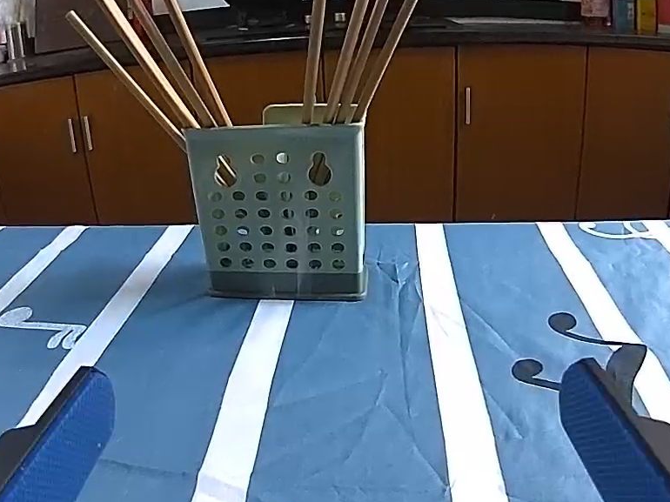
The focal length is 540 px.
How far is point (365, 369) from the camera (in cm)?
34.1
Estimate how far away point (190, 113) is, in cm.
37.3
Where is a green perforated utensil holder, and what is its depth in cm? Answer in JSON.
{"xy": [278, 188], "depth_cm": 38.9}
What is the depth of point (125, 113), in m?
1.49
